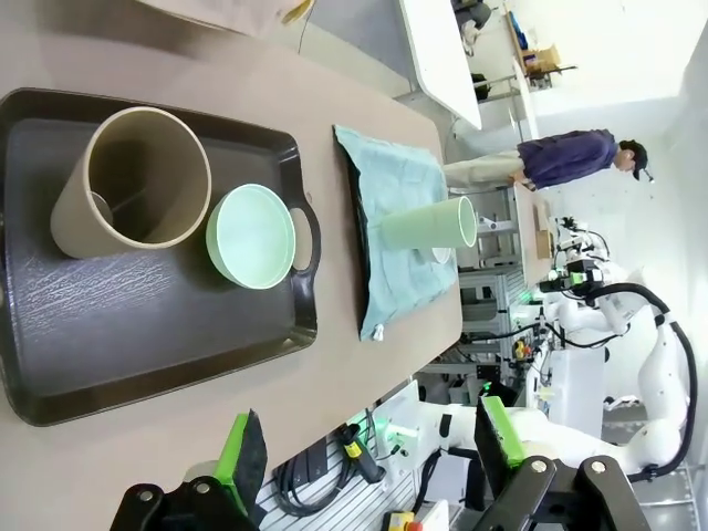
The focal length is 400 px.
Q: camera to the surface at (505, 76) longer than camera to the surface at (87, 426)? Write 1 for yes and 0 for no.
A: 1
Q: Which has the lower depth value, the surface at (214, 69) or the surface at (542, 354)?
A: surface at (214, 69)
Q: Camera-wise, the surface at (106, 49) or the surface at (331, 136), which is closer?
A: surface at (106, 49)
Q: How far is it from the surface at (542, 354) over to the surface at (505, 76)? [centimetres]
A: 291.5
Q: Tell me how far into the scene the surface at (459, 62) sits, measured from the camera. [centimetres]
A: 140.4
